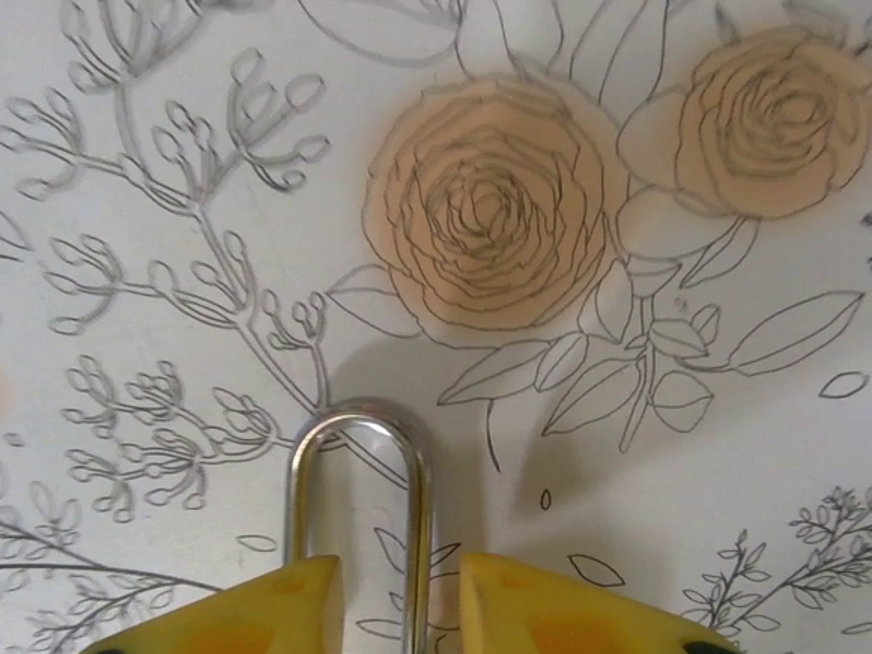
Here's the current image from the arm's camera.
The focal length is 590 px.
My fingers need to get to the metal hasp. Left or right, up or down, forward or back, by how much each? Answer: left: 0.2 in, up: 0.9 in, forward: 0.6 in
